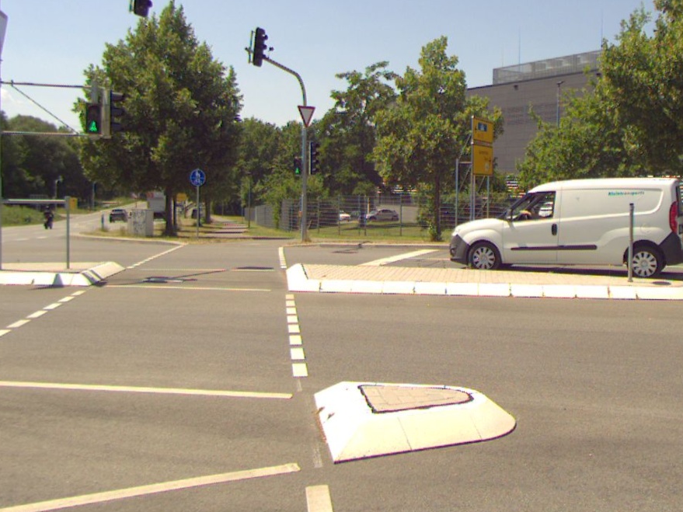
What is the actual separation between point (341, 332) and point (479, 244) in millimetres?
7356

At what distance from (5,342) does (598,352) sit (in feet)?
18.9

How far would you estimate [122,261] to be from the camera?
55.0 ft

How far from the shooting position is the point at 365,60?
4629 centimetres

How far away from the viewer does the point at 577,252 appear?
14.3 metres

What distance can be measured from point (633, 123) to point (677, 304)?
13.2 meters

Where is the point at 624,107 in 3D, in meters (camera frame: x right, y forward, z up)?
(8.32, 21.70, 4.17)

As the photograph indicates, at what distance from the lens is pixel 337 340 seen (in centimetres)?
788

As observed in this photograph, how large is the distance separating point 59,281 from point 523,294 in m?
7.52

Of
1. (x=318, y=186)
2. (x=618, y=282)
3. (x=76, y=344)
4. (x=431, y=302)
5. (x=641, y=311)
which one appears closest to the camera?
(x=76, y=344)

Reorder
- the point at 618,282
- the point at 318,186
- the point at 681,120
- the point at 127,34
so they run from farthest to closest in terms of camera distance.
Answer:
the point at 318,186 → the point at 127,34 → the point at 681,120 → the point at 618,282

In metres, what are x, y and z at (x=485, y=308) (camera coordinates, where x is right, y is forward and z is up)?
(1.88, 9.88, -0.66)

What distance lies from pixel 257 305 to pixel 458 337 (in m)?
3.26

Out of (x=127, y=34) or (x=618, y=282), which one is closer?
(x=618, y=282)

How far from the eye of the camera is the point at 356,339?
26.2ft

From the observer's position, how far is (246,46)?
72.9ft

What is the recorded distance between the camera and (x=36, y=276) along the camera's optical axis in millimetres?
13153

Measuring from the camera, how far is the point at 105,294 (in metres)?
11.3

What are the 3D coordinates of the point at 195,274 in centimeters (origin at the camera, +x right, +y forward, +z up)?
(-259, 1400, -31)

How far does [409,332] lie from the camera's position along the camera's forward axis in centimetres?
836

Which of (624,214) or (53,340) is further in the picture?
(624,214)

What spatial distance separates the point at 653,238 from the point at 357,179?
33.6 metres

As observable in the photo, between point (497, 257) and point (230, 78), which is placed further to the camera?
point (230, 78)
